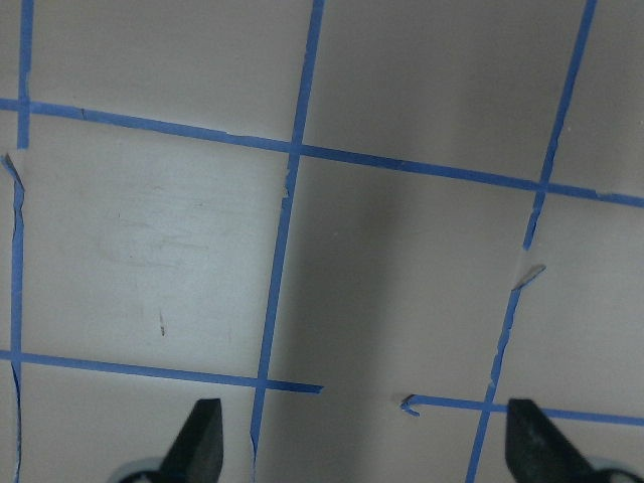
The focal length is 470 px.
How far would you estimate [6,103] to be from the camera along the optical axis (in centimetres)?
41.0

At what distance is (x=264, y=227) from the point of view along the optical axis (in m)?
0.447

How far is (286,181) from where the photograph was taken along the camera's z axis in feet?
1.440

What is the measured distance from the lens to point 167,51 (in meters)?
0.409

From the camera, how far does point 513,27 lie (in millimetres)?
422

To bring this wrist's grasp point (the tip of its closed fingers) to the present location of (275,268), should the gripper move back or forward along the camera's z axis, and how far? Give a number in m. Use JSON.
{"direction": "forward", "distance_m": 0.296}

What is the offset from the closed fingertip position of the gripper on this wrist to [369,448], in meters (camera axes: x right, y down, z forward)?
(0.036, 0.164, 0.344)

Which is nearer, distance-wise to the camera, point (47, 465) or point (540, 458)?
point (540, 458)

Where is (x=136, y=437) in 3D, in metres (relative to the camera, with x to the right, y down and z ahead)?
(-0.196, 0.202, 0.485)

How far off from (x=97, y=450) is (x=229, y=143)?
0.347m

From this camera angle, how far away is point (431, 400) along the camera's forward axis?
49.6 cm

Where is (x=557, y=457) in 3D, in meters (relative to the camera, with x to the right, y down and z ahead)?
(0.056, 0.052, 0.113)

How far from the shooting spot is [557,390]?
0.503m

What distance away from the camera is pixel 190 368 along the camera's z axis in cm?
47.3

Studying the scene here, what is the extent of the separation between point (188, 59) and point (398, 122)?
19.6cm

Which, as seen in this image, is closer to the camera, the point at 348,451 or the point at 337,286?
the point at 337,286

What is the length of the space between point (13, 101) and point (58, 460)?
1.182 ft

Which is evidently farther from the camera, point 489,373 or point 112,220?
point 489,373

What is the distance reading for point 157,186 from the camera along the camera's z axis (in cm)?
43.3

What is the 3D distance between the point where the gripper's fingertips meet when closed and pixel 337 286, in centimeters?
30.4

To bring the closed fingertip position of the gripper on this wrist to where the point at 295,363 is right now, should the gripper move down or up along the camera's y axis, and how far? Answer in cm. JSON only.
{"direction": "down", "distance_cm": 6.6}

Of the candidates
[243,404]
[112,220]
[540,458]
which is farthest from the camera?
[243,404]

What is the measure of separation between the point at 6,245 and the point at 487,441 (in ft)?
1.733

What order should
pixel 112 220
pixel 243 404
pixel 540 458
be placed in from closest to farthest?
pixel 540 458 → pixel 112 220 → pixel 243 404

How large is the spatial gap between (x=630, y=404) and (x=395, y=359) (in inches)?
10.66

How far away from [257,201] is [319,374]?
190mm

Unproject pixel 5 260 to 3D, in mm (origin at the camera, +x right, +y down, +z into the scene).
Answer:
(-301, 16, 439)
